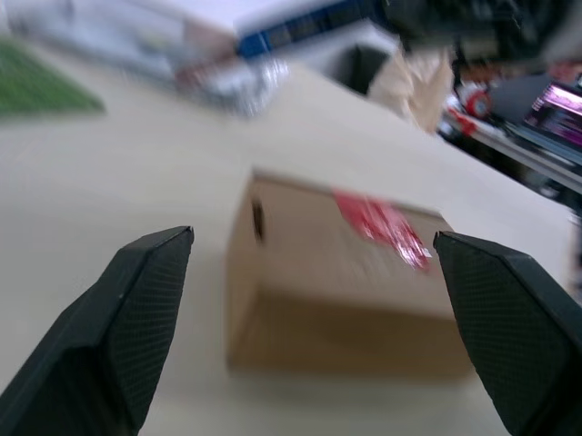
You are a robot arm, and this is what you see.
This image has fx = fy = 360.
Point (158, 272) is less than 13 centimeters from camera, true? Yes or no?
yes

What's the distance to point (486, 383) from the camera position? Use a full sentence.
Seen from the camera, point (486, 383) lies at a depth of 8.0 centimeters.

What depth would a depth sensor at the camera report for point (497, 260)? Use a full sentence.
Looking through the camera, point (497, 260) is about 7.4 centimeters away.

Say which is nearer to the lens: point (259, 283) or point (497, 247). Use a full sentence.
In the comparison between point (259, 283) and point (497, 247), the closer to the camera is point (497, 247).

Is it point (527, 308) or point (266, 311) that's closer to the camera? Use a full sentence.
Between point (266, 311) and point (527, 308), the nearer to the camera turns out to be point (527, 308).

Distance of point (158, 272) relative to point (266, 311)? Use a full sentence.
The vector from point (266, 311) to point (158, 272) has a length of 6.9 centimeters.

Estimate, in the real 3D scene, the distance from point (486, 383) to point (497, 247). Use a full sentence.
Taking depth into account, point (486, 383) and point (497, 247) are 3.1 centimeters apart.

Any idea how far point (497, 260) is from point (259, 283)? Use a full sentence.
Point (497, 260) and point (259, 283) sit about 8.2 centimeters from each other.

